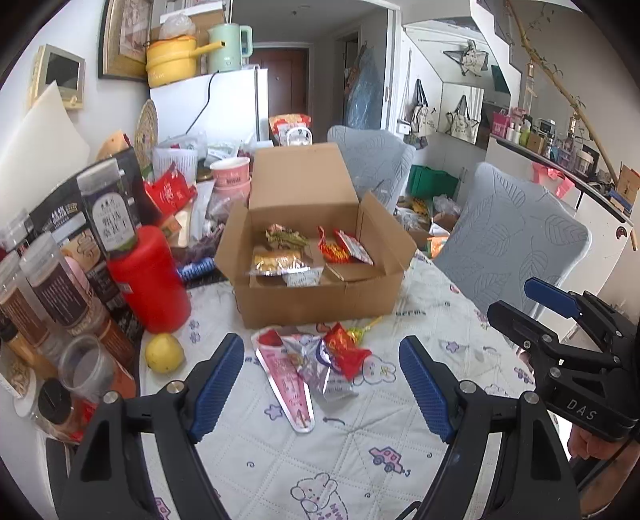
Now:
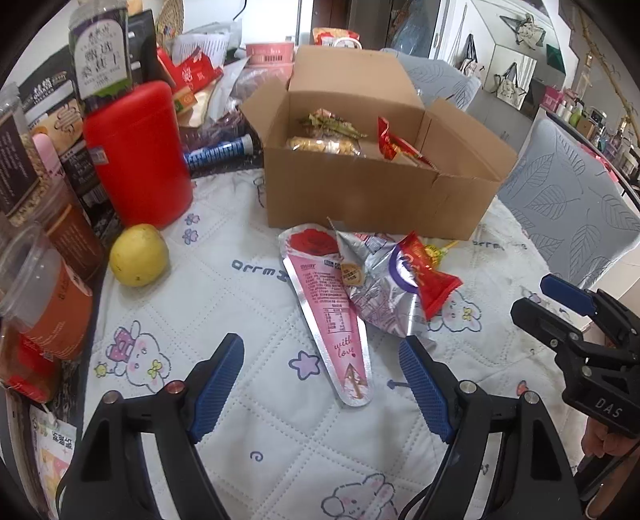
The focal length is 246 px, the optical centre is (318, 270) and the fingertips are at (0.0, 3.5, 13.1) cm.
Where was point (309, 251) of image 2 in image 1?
[271, 345]
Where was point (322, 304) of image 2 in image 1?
[280, 377]
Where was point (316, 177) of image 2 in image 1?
[268, 299]
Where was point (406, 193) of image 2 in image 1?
[328, 299]
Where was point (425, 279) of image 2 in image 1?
[344, 354]
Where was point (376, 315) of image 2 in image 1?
[311, 381]
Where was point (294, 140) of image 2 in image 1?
[256, 258]
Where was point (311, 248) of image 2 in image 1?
[272, 342]
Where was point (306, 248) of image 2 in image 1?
[269, 343]
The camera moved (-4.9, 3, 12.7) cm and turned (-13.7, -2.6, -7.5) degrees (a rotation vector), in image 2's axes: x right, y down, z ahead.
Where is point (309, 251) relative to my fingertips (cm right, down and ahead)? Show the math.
Same point in image 1: (271, 345)
Lens distortion: too large to triangulate
Depth ≈ 20.7 cm
Right of the camera = (x − centre x) × depth ÷ focal length = (309 − 318) × 20.7 ÷ 246 = -0.8 cm
Down from the camera = (y − centre y) × depth ÷ focal length = (251 − 270) × 20.7 ÷ 246 = -1.6 cm
Offset = (right, down, depth) − fingertips = (-0.8, -1.6, 20.7) − (0.0, 3.5, 13.1) = (-0.8, -5.1, 7.6) cm
Between the fingers? no
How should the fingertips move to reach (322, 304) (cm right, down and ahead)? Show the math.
Same point in image 1: (280, 377)
Lens distortion: too large to triangulate
Depth ≈ 17.8 cm
Right of the camera = (x − centre x) × depth ÷ focal length = (322 − 318) × 17.8 ÷ 246 = 0.3 cm
Down from the camera = (y − centre y) × depth ÷ focal length = (304 − 270) × 17.8 ÷ 246 = 2.5 cm
Offset = (right, down, depth) − fingertips = (0.3, 2.5, 17.8) − (0.0, 3.5, 13.1) = (0.3, -1.0, 4.7) cm
Between the fingers? no
